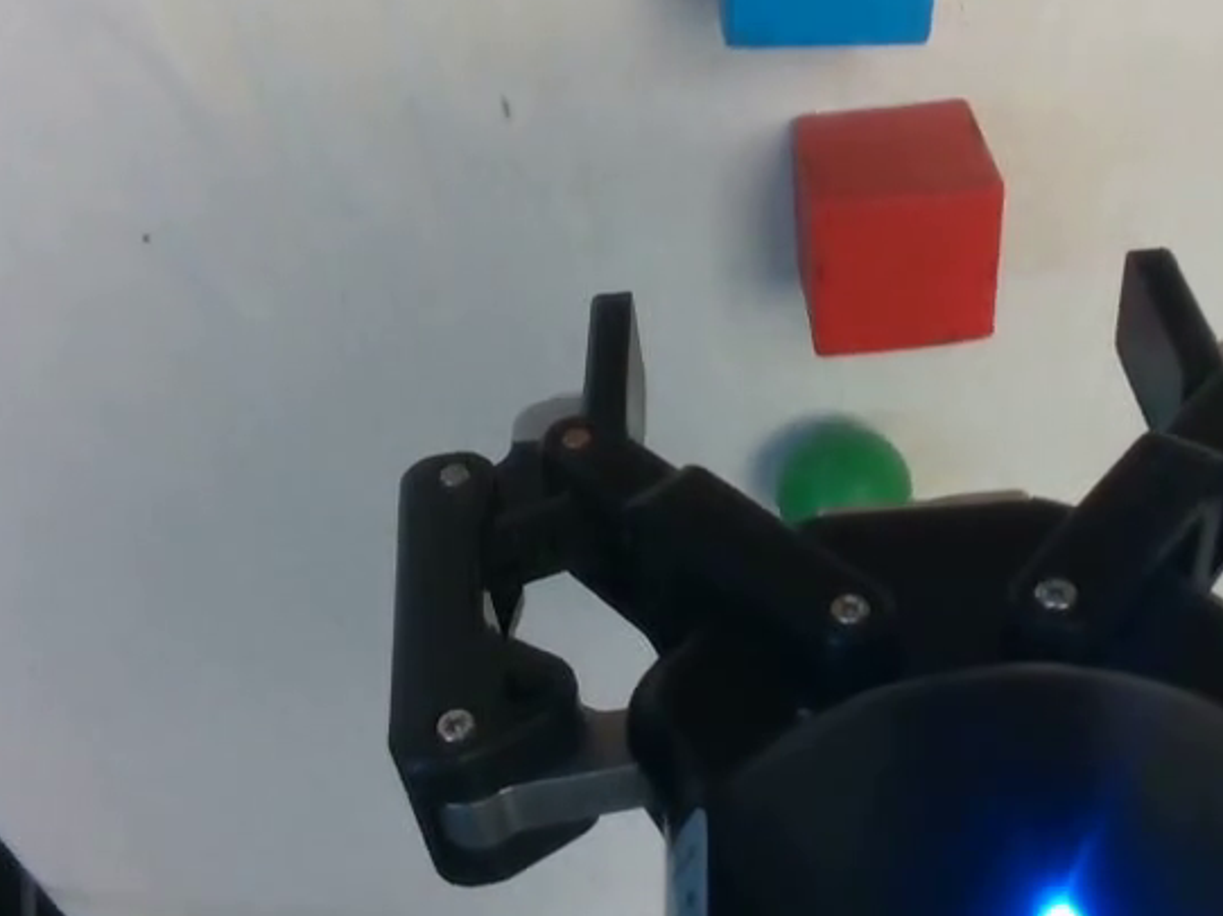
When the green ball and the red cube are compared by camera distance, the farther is the green ball.
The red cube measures 5 cm across.
